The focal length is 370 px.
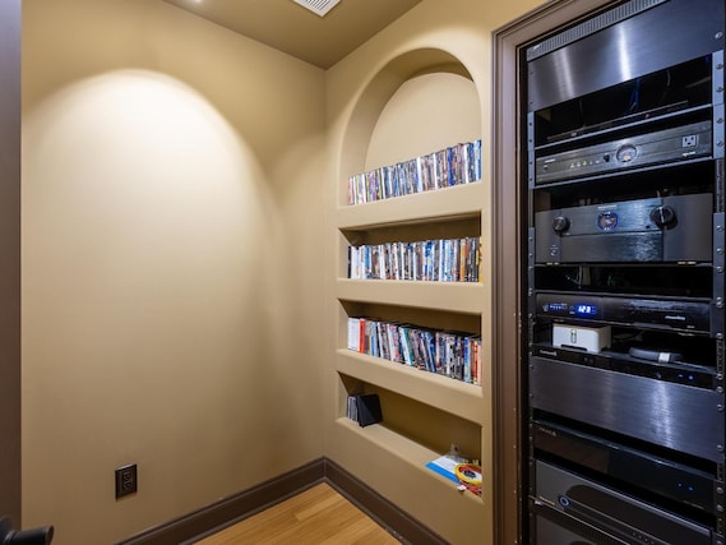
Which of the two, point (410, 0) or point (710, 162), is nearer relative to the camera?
point (710, 162)

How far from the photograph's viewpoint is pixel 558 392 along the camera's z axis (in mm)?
1280

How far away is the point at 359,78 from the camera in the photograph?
212 centimetres

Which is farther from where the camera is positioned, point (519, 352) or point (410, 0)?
point (410, 0)

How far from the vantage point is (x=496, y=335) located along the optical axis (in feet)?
4.74

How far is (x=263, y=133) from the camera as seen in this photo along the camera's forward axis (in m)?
2.08

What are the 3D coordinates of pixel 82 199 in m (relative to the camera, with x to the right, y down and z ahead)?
(-1.17, -0.30, 1.54)

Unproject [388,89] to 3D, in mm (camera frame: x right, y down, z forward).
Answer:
(145, -1047, 2145)

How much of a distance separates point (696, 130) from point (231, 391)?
2.11 m

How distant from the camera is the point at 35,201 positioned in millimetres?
1431

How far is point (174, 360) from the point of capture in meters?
1.78

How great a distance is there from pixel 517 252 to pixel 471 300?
291 millimetres

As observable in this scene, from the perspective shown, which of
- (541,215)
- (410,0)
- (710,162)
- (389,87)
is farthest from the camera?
(389,87)

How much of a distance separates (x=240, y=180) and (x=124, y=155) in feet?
1.75

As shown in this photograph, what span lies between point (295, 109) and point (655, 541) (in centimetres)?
242

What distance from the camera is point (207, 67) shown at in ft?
6.12

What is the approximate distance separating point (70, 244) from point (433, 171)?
1602mm

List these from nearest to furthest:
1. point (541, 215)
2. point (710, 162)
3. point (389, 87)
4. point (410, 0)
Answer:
point (710, 162) < point (541, 215) < point (410, 0) < point (389, 87)

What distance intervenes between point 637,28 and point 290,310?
191cm

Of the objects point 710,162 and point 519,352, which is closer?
point 710,162

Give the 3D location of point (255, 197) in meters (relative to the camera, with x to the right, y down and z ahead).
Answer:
(-0.59, -0.41, 2.05)

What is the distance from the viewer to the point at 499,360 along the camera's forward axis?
145cm

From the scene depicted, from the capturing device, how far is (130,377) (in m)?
1.67
